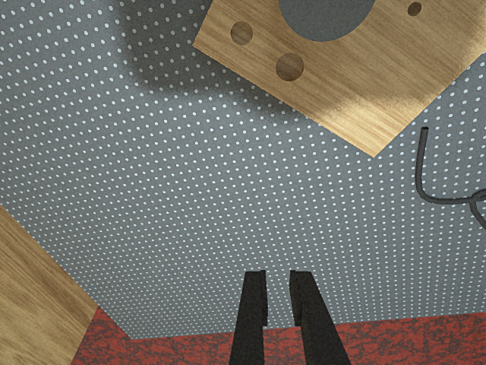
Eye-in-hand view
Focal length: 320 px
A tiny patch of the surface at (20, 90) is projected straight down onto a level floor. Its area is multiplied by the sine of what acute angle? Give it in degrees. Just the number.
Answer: 90
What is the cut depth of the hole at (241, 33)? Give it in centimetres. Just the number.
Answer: 0.6
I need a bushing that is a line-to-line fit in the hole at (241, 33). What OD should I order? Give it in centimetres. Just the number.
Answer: 1.6
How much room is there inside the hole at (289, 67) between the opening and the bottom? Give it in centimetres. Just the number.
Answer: 0.8
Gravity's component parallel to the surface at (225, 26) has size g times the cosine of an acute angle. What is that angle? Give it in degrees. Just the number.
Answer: 90
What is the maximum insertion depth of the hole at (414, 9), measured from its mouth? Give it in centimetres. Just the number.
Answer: 0.8
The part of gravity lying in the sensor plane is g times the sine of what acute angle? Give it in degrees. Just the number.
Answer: 38
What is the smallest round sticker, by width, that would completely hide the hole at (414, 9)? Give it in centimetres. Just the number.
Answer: 0.8
